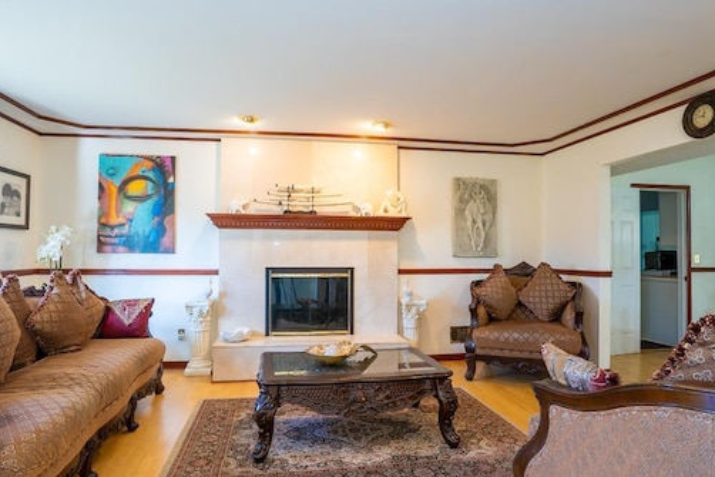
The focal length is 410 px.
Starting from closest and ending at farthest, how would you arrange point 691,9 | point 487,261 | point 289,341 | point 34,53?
point 691,9 → point 34,53 → point 289,341 → point 487,261

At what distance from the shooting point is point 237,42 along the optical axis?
94.9 inches

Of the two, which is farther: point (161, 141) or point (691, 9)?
point (161, 141)

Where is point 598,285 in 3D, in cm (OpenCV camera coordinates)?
(235, 46, 411)

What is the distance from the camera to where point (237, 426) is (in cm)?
278

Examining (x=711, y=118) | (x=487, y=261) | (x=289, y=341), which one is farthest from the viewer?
(x=487, y=261)

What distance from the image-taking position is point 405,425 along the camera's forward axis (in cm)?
283

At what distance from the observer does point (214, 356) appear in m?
3.72

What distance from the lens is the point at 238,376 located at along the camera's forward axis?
3760 mm

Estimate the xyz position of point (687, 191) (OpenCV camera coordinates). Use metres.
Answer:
(3.90, -0.55, 5.06)

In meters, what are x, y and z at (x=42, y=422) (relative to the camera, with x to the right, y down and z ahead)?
(-1.28, 0.74, 1.61)

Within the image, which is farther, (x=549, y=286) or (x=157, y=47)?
(x=549, y=286)

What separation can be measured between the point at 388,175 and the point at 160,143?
240 cm

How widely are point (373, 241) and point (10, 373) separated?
123 inches

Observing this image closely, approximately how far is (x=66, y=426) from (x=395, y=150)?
12.2ft

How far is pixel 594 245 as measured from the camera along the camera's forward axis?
4135 mm

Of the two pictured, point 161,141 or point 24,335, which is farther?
point 161,141

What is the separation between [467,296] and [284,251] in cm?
213

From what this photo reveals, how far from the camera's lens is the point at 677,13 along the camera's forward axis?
2158mm

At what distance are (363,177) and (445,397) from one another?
257 cm

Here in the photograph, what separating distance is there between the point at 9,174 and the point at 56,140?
0.65 m

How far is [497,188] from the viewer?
15.9 ft

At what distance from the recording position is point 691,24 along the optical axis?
2.27 m
